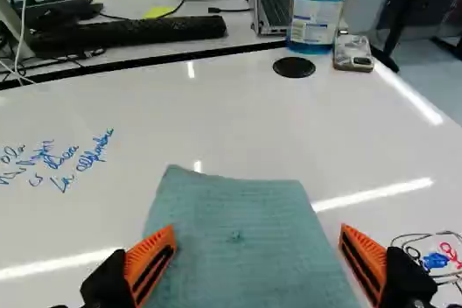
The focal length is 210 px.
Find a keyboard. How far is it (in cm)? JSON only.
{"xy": [76, 38], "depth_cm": 45.9}
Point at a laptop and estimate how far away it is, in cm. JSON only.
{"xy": [270, 7], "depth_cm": 57.8}
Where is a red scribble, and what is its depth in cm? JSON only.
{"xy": [444, 246], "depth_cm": 21.8}
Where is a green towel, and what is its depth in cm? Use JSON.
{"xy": [251, 306], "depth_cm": 17.1}
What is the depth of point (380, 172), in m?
0.276
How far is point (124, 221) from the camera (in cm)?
23.1
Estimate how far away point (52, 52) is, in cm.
44.6
